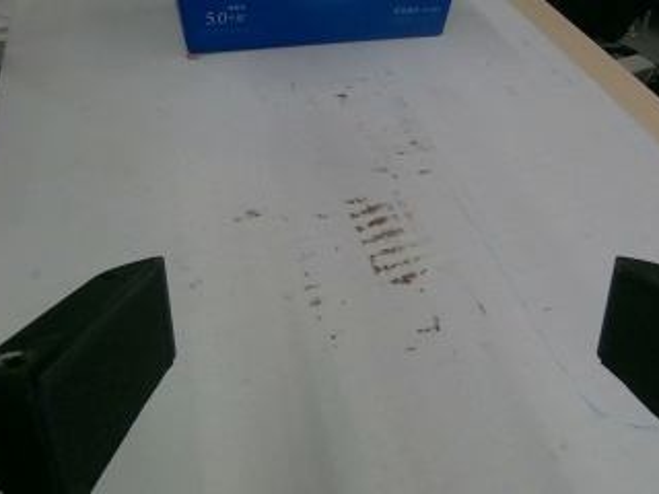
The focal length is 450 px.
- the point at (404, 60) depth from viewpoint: 16.0 inches
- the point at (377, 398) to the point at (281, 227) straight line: 4.7 inches
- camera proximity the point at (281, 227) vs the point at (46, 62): the point at (281, 227)
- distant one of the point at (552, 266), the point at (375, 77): the point at (375, 77)
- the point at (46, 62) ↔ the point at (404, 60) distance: 11.9 inches
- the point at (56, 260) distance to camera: 10.1 inches
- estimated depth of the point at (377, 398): 8.6 inches
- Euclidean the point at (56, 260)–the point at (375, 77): 11.1 inches
